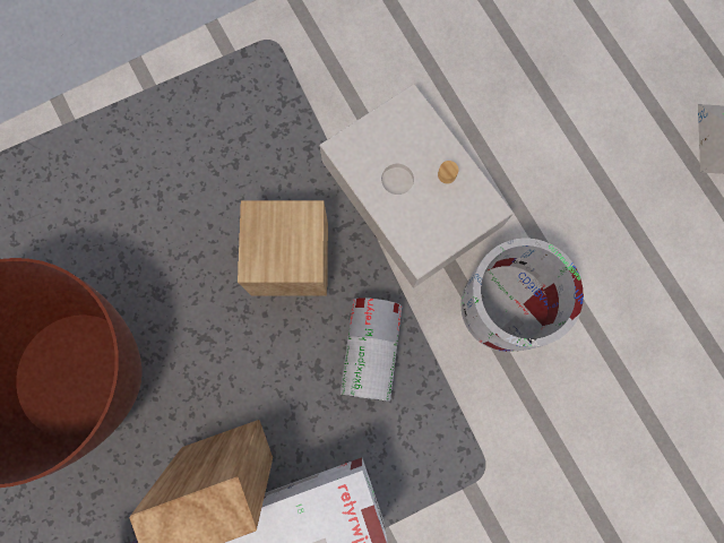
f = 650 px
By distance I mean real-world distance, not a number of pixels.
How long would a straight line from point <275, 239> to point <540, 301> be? Approximately 0.146 meters.
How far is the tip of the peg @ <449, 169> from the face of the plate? Approximately 0.008 meters.
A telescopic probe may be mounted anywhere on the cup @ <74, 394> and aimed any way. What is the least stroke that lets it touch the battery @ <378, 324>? Approximately 0.099 meters.
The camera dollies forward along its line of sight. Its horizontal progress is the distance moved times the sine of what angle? Approximately 11 deg.
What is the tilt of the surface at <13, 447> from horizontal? Approximately 76 deg.
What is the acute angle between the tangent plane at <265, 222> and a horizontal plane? Approximately 0 deg.
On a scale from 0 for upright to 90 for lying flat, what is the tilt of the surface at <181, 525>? Approximately 78 deg.
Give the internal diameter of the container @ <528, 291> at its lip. Approximately 0.045 meters.
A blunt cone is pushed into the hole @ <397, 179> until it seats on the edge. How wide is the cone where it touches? Approximately 0.017 meters.
